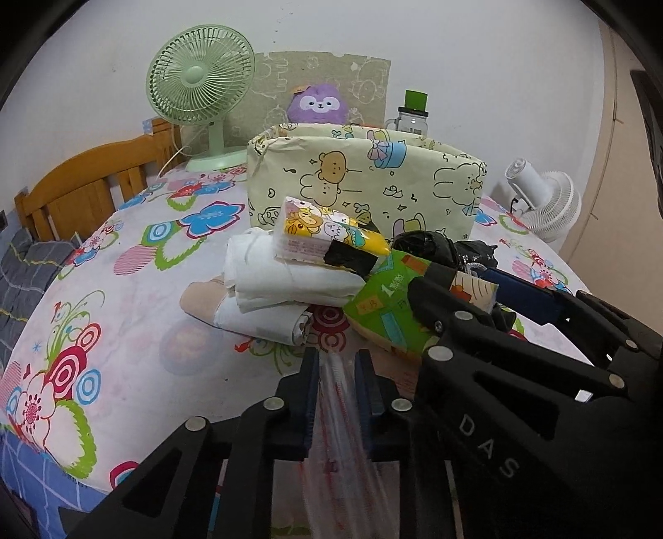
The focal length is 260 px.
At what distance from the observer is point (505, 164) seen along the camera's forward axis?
668mm

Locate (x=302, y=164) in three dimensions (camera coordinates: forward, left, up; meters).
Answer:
(0.161, 0.022, 0.087)

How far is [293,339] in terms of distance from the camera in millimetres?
134

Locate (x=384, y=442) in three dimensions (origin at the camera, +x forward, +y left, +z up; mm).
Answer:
(62, -14, -43)

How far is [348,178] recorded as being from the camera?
17.1 centimetres

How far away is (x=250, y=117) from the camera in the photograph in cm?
52.7

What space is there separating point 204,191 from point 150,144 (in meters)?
0.400

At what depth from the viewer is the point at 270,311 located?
140mm

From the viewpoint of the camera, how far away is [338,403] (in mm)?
122

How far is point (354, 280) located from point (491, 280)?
3.38 inches

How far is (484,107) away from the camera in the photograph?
0.535 m

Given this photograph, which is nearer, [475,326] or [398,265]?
[475,326]

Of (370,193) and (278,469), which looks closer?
(278,469)

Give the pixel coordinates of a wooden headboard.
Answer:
(83, 191)

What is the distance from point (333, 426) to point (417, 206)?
0.556ft

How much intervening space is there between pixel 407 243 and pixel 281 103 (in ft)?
1.946

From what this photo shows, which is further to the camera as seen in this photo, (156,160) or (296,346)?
(156,160)

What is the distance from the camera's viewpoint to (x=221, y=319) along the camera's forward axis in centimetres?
14.6
